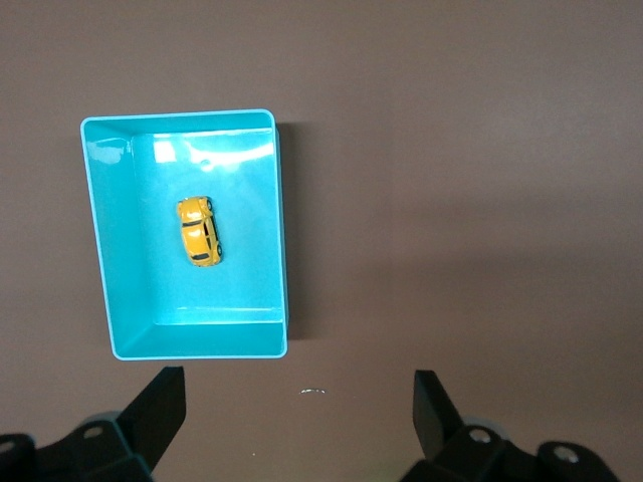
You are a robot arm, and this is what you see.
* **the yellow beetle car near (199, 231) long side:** 10.2 cm
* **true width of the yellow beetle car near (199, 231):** 4.7 cm
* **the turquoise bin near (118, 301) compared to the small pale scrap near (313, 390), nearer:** the turquoise bin
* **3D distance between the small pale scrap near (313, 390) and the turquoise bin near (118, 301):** 33.0 cm
